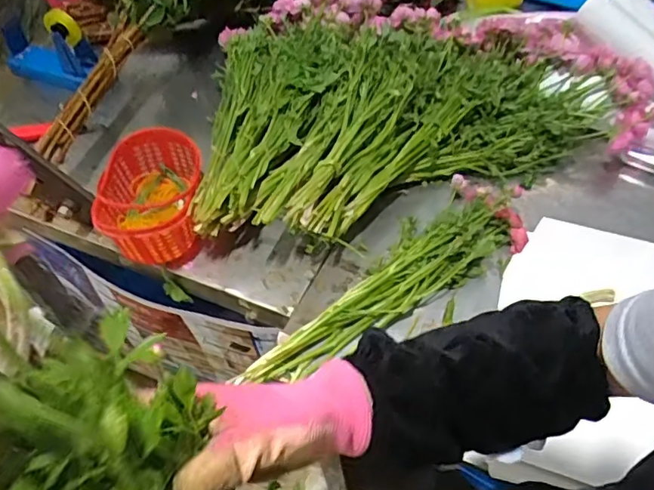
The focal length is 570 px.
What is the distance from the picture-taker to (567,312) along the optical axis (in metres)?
0.39

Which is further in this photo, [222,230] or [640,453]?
[222,230]

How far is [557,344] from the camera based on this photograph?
367 millimetres

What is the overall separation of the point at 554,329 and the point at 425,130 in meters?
0.59

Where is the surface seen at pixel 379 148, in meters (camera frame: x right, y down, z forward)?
(0.082, -0.150, 0.894)

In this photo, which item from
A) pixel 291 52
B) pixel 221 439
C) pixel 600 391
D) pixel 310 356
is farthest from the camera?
pixel 291 52

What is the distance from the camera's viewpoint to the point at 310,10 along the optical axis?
1181mm

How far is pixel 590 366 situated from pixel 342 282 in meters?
0.47

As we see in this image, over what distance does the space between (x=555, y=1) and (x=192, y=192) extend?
1.00 metres

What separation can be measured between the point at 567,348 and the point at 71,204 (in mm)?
730

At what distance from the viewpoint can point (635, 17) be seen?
1002 millimetres

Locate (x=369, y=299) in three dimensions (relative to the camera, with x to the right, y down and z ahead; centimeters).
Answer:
(5.8, 7.4, 76.1)

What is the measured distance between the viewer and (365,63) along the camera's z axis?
98.1cm

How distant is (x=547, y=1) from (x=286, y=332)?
1.03 meters

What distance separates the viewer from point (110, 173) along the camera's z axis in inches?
34.98

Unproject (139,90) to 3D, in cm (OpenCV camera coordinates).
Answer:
(-39.0, -32.1, 122.2)

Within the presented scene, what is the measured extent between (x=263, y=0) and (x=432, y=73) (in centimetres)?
46.7

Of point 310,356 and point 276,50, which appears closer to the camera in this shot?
point 310,356

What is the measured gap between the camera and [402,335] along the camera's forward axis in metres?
0.75

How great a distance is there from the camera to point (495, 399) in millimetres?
357

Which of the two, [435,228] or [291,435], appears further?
[435,228]

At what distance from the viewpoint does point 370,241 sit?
87.7 cm

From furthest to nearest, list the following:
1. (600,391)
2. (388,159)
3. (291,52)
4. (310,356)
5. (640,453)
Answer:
(291,52) > (388,159) > (310,356) > (640,453) > (600,391)
